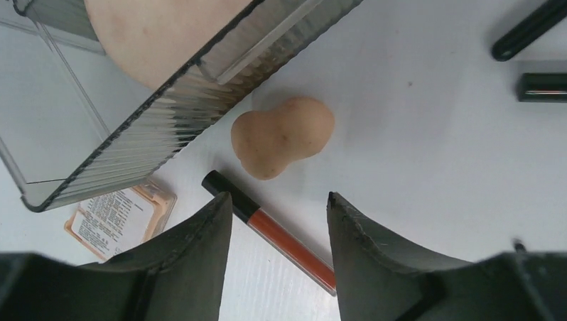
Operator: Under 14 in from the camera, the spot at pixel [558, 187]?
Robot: yes
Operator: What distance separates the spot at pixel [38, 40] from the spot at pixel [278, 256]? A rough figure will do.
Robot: 7 in
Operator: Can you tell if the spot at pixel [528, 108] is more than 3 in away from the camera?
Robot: yes
